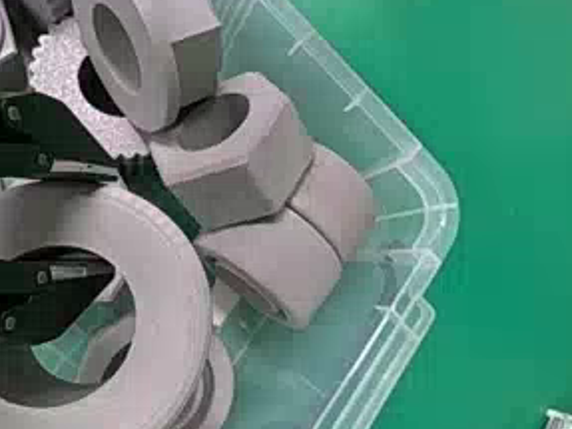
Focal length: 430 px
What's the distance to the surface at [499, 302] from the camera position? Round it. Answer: Approx. 46 centimeters.
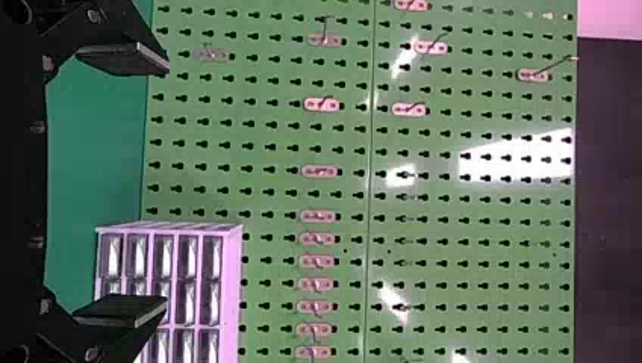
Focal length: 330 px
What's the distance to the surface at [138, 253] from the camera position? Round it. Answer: Approx. 54 centimeters.
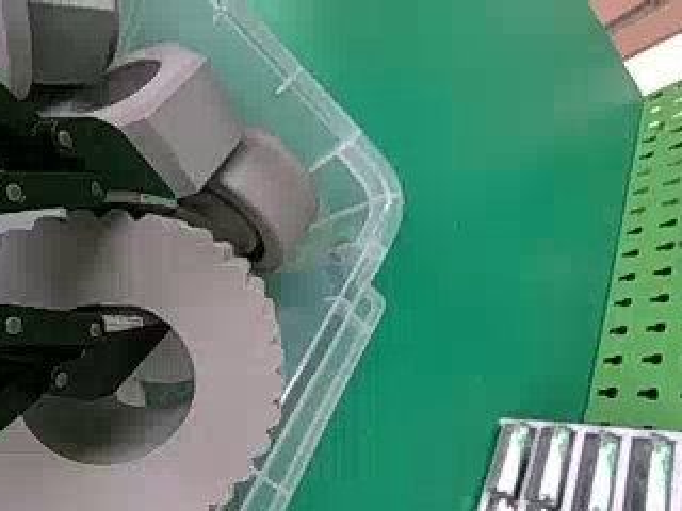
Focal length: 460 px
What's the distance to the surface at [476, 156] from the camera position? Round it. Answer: Approx. 58 centimeters.
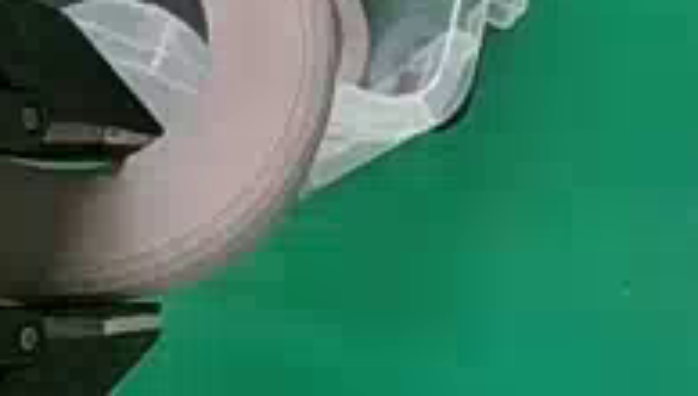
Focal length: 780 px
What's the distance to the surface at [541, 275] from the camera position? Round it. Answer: Approx. 44 centimeters.
